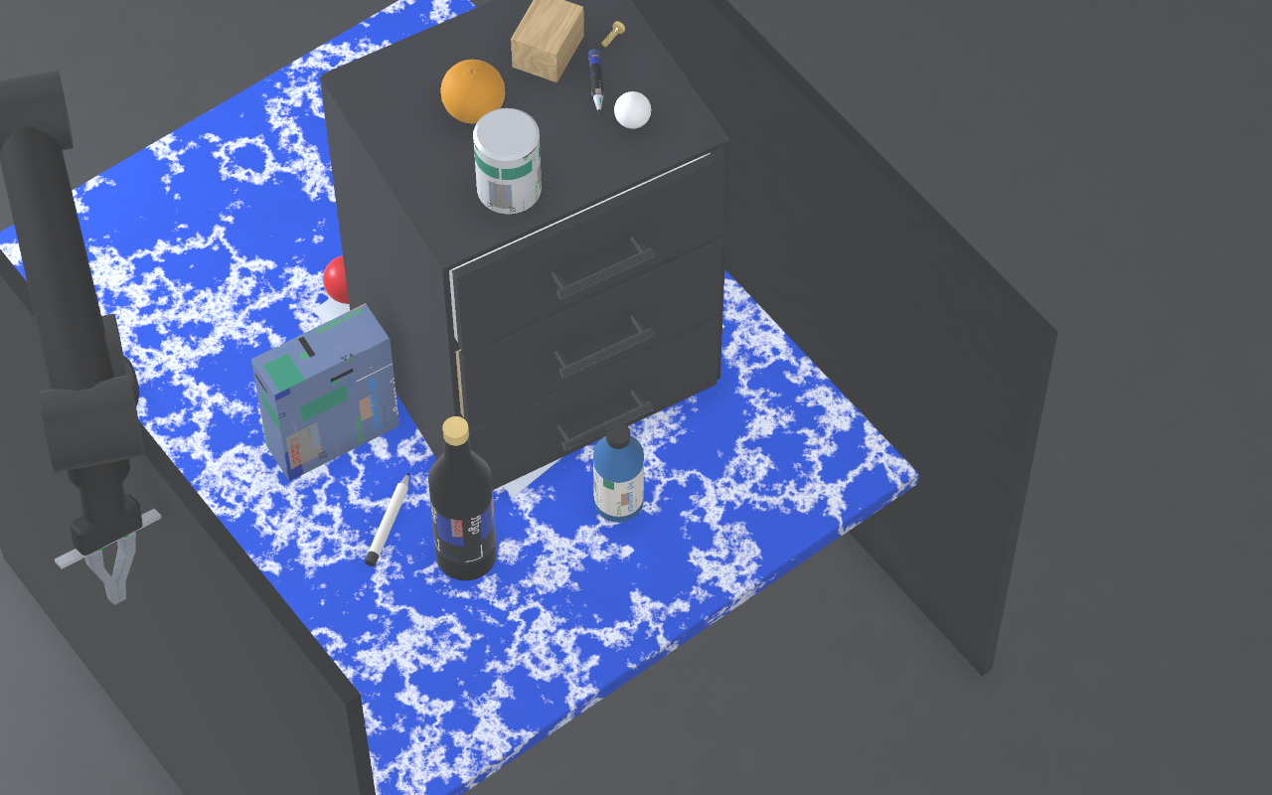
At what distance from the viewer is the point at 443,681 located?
4.064 metres

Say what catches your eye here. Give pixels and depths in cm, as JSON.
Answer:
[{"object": "marker", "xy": [596, 78], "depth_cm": 389.5}]

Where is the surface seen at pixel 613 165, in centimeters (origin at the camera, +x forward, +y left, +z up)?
(384.4, 2.6, 26.8)

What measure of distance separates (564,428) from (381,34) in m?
0.751

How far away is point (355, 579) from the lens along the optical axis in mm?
4140

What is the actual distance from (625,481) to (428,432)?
27.7 centimetres

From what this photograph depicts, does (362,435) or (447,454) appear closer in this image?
(447,454)

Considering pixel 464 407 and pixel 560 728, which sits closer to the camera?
pixel 464 407

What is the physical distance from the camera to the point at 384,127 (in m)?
3.873

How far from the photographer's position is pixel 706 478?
4.218 meters

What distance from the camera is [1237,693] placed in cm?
490.2

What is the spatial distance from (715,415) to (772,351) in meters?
0.124

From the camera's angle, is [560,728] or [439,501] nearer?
[439,501]

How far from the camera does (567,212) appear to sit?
380.9 centimetres

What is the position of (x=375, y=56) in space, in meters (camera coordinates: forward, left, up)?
(3.929, 0.308, 0.402)

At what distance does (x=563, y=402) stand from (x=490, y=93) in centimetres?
46.4

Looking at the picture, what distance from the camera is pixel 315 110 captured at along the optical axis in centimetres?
452.9

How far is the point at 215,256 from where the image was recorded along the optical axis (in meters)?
4.400
